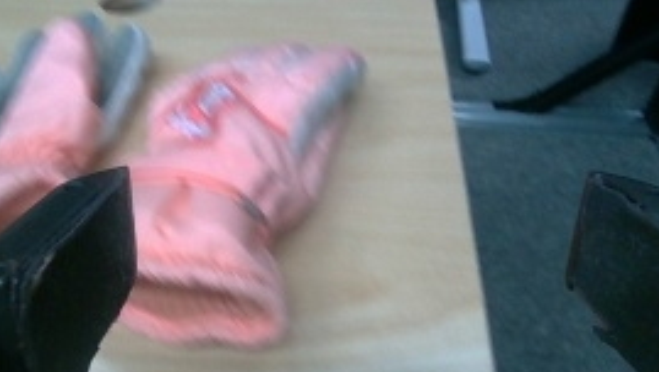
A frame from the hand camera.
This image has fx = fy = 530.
In this image, the depth of the pink glove seen at (238, 174) is roughly 0.210 metres.
Measured from the camera, pixel (60, 25) sits behind pixel (106, 270) by 0.206 metres.
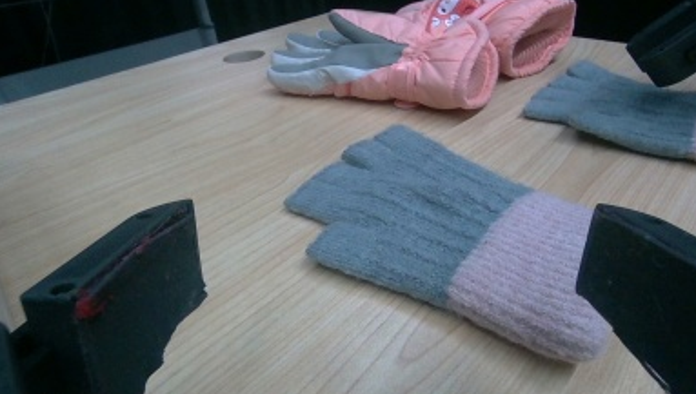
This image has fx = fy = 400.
In this image, the depth of pixel (655, 98) is roughly 0.271 metres.
Measured from the camera, pixel (631, 167) sits behind the glove seen at (440, 233) by 0.051 metres.
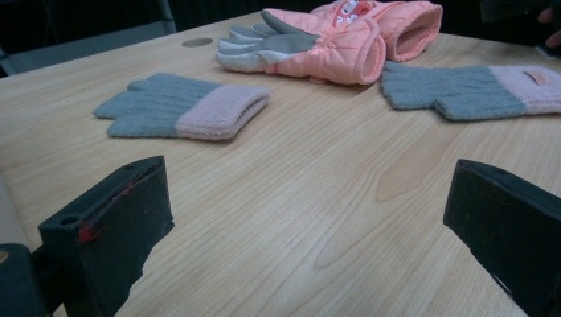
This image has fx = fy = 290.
In this image, the depth of the grey palm seen at (311, 45) is roughly 0.298 metres.
Measured from the camera, pixel (408, 94) sits behind pixel (150, 171) by 0.188 metres.
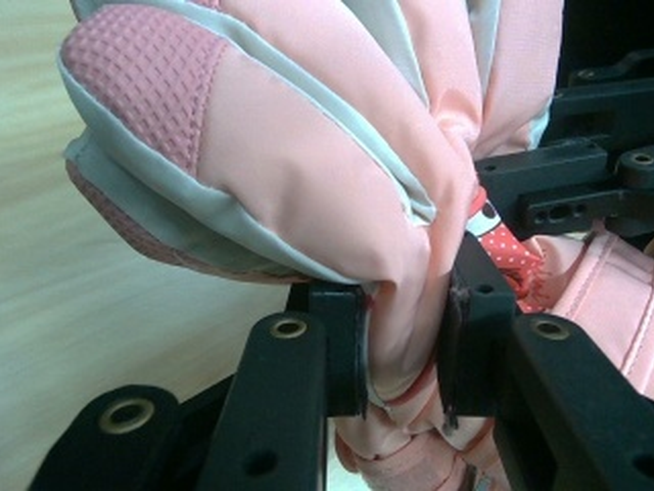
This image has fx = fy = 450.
In this image, the depth of the glove seen at (328, 174) is roughly 0.072 metres.
Measured from the camera, pixel (39, 146) sits behind pixel (293, 338) by 0.190 metres.
